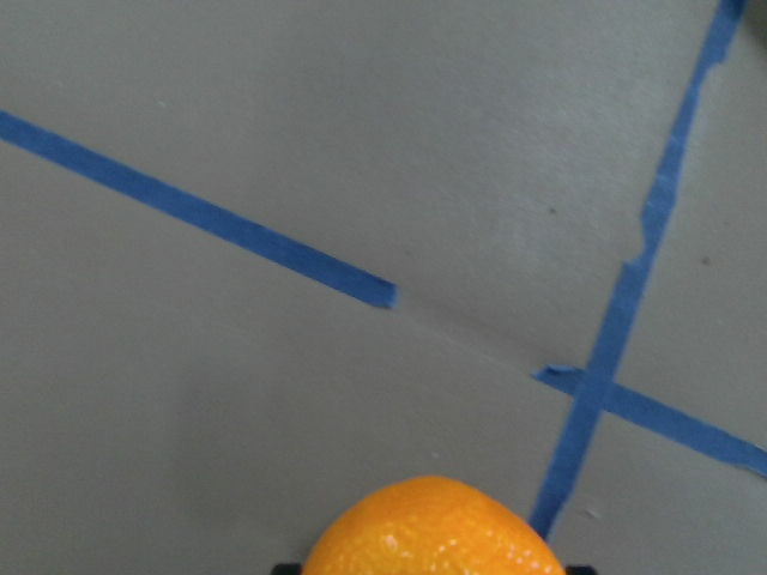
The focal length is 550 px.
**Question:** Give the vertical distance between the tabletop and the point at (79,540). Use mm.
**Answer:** 0

